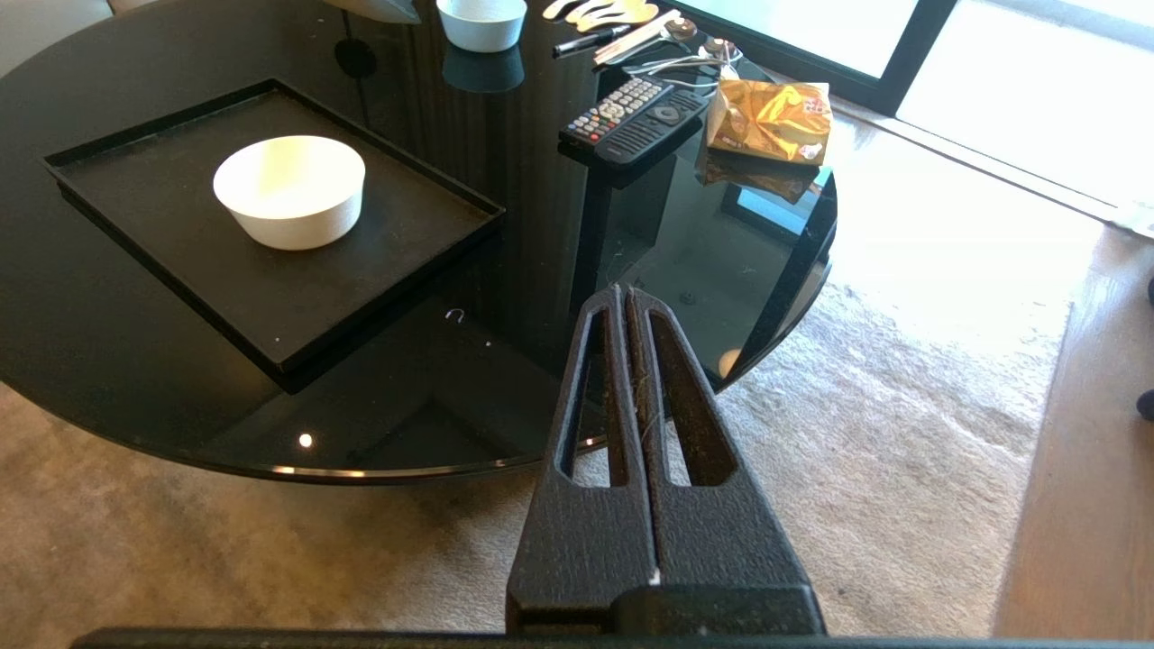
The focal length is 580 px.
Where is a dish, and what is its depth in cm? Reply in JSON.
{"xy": [290, 189], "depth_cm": 55.4}
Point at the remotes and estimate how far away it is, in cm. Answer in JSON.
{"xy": [636, 116], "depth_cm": 69.4}
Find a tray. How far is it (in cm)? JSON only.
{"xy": [224, 288], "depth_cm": 47.6}
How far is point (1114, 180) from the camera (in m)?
1.603
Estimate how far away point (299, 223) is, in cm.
48.3
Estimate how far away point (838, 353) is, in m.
1.107
